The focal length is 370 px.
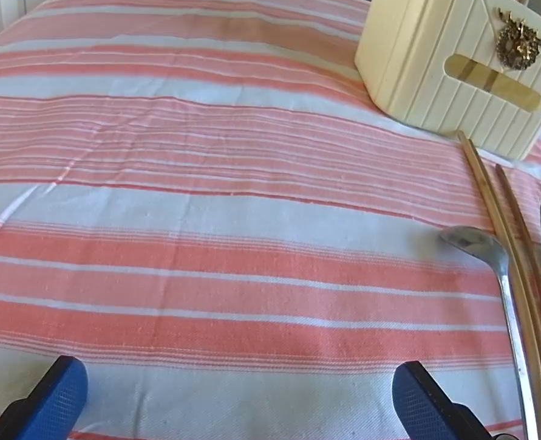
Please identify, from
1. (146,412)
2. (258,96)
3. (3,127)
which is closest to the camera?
(146,412)

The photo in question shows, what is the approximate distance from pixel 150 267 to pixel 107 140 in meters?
0.09

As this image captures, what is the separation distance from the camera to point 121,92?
216mm

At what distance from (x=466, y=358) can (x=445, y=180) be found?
120mm

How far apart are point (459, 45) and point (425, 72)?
3.3 centimetres

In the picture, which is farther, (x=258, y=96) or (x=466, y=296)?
(x=258, y=96)

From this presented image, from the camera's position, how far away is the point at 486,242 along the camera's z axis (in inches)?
6.54

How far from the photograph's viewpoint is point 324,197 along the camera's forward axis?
18.2cm

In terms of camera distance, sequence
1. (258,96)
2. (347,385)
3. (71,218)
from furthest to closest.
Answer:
(258,96)
(71,218)
(347,385)

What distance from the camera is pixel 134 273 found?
131mm

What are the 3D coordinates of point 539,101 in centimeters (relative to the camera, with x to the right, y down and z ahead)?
(21.5, -9.9, 23.2)

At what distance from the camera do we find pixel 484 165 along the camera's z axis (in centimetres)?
23.8

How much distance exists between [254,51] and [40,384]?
0.922 ft

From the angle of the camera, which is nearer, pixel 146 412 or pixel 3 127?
pixel 146 412

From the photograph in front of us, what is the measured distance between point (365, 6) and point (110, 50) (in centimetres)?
47.0

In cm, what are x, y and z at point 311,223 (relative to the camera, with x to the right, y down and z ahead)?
(1.8, 0.1, 16.8)

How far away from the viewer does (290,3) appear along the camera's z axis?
444 millimetres

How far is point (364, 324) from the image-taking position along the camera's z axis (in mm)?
137

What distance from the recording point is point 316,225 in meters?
0.17

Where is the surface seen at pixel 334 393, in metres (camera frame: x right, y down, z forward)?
(0.023, 0.058, 0.116)

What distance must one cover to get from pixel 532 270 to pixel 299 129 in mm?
164

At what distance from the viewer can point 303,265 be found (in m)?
0.15

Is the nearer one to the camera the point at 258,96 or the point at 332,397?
the point at 332,397
